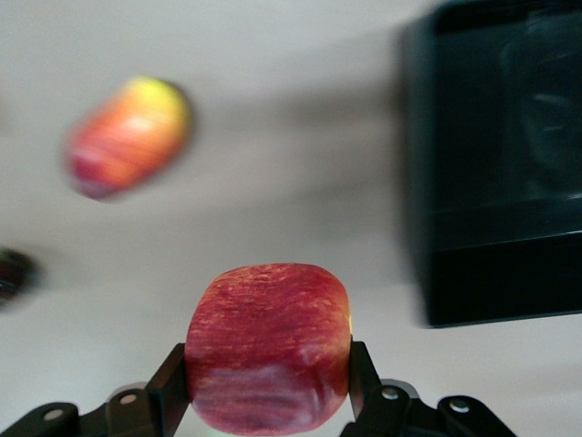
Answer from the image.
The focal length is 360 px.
Q: Locate an apple and estimate the distance from the camera (m).
A: x=269, y=348, 0.13 m
Q: At what distance from the camera does point x=64, y=373 appear? A rough figure will do.
A: 0.49 m.
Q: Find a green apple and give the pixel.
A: Green apple not visible.
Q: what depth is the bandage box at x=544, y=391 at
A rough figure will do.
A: No bandage box visible.
